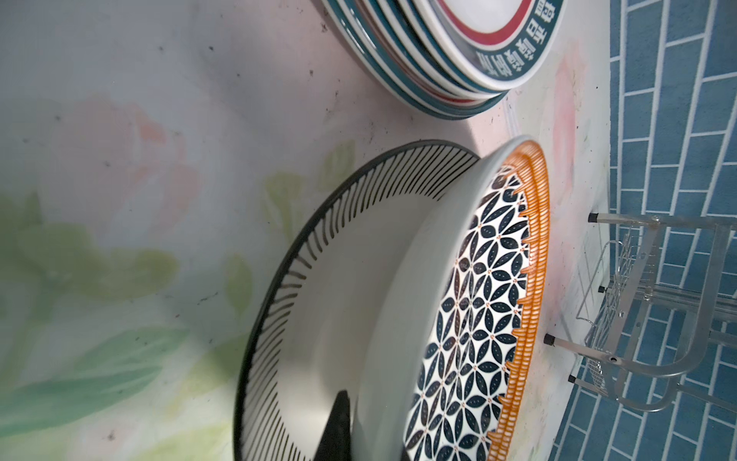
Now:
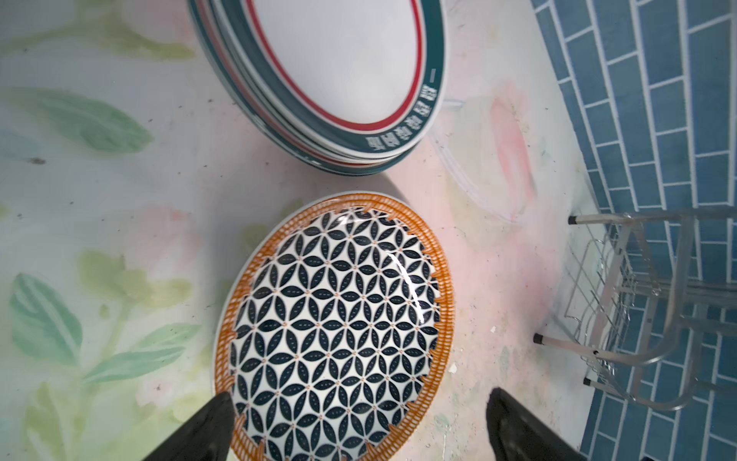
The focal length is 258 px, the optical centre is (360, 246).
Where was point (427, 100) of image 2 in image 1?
[542, 20]
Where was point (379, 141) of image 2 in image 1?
[490, 63]
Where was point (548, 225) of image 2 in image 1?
[574, 220]
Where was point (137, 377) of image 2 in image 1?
[71, 423]
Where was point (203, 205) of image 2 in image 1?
[205, 121]
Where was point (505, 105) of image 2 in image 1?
[568, 72]
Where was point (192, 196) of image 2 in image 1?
[187, 99]
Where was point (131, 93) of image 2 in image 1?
out of view
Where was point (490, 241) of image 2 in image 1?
hidden
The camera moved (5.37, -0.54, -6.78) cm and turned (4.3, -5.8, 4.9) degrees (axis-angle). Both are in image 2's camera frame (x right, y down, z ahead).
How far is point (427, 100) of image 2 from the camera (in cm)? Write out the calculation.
Same point in image 1: (542, 20)
Lens distortion: small, but non-square pixels can throw off triangulation
Depth ≈ 21.4 cm
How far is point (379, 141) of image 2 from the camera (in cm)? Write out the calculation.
Same point in image 1: (490, 63)
Lens distortion: small, but non-square pixels can throw off triangulation
Depth ≈ 18.9 cm
